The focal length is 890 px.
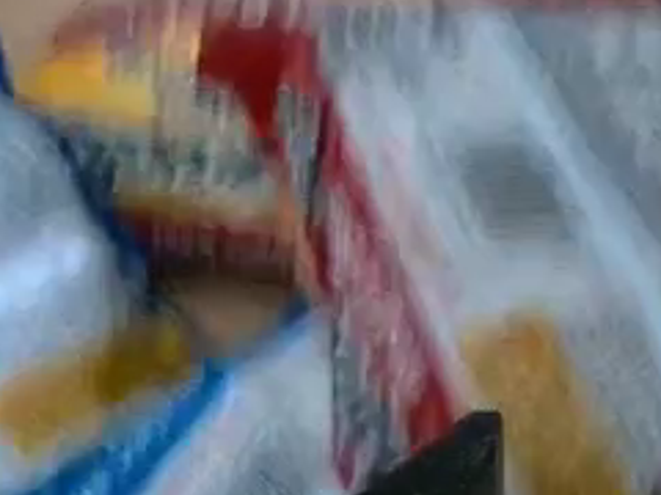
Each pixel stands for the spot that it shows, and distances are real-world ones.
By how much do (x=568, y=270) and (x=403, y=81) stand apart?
0.054 meters

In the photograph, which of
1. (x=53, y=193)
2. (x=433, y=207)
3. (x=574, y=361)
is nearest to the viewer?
(x=574, y=361)

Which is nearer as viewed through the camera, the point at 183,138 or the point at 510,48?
the point at 510,48

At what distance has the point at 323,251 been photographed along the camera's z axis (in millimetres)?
159

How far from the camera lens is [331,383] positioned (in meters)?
0.152

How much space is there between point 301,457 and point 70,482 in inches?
1.71

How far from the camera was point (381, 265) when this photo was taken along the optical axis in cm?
14.6

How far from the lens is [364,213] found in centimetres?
15.4

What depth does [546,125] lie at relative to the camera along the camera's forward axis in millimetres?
161

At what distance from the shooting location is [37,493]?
167mm

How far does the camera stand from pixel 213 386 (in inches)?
6.58

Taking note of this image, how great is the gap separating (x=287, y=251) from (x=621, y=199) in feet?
0.244

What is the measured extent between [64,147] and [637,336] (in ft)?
0.457

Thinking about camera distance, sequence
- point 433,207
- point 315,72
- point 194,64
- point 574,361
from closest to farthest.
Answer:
1. point 574,361
2. point 433,207
3. point 315,72
4. point 194,64

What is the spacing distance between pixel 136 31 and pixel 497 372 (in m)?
0.147

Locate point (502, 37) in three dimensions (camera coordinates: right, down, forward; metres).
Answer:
(0.035, -0.043, 0.180)

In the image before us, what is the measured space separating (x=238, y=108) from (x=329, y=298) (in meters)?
0.072

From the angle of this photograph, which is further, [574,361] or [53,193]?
[53,193]

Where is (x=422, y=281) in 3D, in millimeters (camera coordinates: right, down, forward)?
(15, 5, 141)

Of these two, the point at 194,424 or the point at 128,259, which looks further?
the point at 128,259

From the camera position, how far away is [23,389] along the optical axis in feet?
0.572

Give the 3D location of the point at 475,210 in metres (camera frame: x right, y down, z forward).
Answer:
(0.024, -0.006, 0.148)

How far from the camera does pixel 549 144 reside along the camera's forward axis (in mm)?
158
